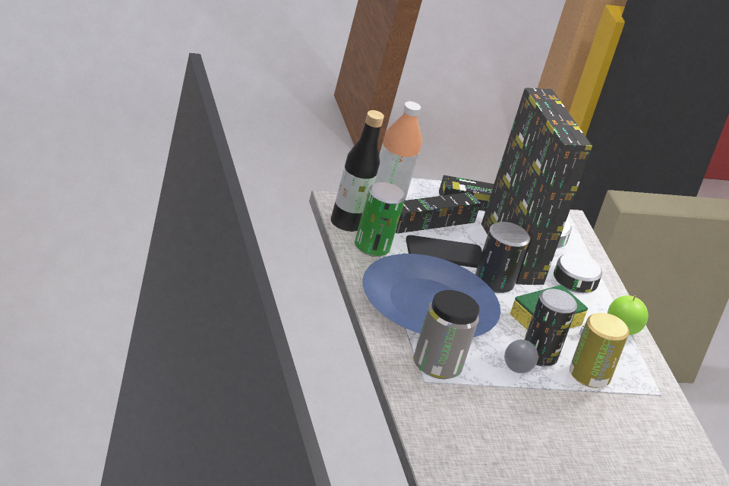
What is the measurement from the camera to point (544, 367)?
3.180 meters

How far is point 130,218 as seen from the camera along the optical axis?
4950 mm

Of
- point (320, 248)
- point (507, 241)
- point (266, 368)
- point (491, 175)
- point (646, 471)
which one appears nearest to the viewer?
point (266, 368)

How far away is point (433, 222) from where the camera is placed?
3454 millimetres

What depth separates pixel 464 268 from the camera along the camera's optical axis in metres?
3.341

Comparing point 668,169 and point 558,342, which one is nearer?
point 558,342

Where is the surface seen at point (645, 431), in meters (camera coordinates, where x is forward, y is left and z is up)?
(3.096, -0.465, -0.313)

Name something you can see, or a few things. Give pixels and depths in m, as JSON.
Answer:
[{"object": "can", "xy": [503, 256], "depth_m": 3.289}]

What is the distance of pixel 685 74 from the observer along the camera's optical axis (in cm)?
504.2

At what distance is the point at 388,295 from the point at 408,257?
0.119 metres

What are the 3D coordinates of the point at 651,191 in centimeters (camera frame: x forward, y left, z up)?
(525.3, -80.9, 14.4)

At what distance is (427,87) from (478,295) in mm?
2729

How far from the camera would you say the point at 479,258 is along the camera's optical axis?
11.162 feet

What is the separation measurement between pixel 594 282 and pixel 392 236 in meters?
0.384

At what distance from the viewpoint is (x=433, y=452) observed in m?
2.920

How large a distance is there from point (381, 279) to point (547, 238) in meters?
0.313

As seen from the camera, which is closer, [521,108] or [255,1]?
[521,108]

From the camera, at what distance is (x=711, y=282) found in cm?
472.3
